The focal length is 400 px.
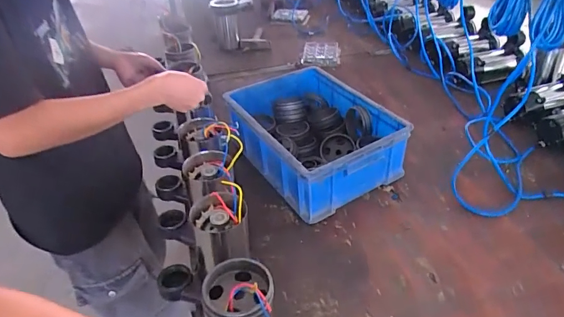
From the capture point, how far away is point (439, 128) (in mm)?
1013

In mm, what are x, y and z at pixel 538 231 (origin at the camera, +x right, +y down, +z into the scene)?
(540, 154, 805)

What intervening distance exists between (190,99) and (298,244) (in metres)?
0.363

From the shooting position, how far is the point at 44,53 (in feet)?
2.333

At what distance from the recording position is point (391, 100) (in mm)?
1371

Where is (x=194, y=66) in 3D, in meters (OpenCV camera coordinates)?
(-0.223, -0.239, 1.052)

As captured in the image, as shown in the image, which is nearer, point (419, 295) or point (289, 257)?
point (419, 295)

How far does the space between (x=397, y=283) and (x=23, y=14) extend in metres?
0.766

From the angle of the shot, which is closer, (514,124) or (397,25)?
(514,124)

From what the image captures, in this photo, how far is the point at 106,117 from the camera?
0.756m

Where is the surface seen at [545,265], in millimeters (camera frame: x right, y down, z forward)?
(507, 206, 738)

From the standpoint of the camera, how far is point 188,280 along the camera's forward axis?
2.408 ft

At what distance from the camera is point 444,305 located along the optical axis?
2.301ft

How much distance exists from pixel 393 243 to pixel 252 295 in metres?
0.386

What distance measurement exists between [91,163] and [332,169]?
492 millimetres

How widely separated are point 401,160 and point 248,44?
38.10 inches

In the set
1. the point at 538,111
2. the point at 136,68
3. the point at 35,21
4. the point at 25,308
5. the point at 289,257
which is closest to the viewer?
the point at 25,308

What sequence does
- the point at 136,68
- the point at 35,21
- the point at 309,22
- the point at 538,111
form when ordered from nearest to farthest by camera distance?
the point at 35,21 → the point at 136,68 → the point at 538,111 → the point at 309,22

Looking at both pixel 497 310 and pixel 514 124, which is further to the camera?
pixel 514 124

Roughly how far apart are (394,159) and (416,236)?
0.183 metres

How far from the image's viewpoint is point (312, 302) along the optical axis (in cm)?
71.9

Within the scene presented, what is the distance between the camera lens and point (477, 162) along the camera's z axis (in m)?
0.990

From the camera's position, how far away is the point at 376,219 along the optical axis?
876 mm
